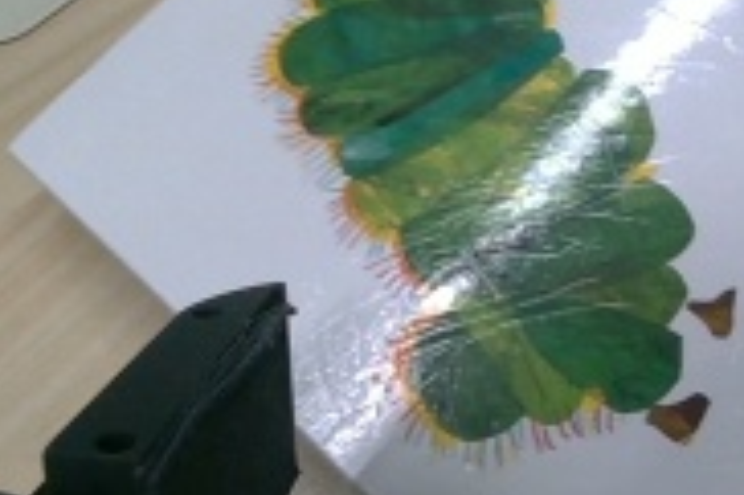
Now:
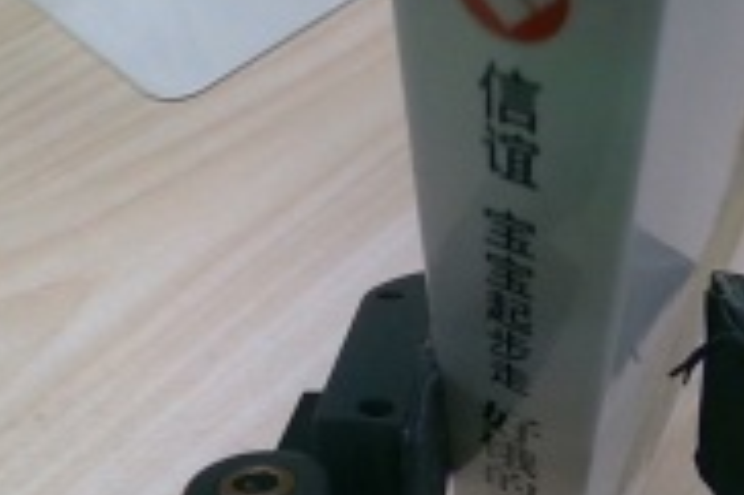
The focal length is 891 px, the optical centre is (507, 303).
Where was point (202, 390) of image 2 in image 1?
[4, 364]
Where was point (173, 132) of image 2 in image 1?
out of view
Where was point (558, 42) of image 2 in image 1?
moved
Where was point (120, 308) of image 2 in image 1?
out of view
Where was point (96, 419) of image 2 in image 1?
out of view
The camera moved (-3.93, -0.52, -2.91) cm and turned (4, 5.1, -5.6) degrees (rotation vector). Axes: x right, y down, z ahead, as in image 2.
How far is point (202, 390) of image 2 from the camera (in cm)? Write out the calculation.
Match in image 1: (4, 364)
Lens distortion: small
With the camera's turn undone = (4, 364) rotated by (-4, -5.1, 5.6) degrees = (-117, 375)
Disparity in x = -117 - 202 = -319 px
Pixels from centre = -117 - 507 = -624 px
Depth = (focal length · move right - pixels from centre · move ahead) / disparity = (891 · (-3.93) - (-624) · (-2.91)) / (-319) = (-3501.63 - 1815.84) / (-319) = -5317.47 / (-319) = 16.7 cm
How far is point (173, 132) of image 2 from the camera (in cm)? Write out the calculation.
Match in image 1: out of view, so can't triangulate
Estimated depth ≈ 20.3 cm
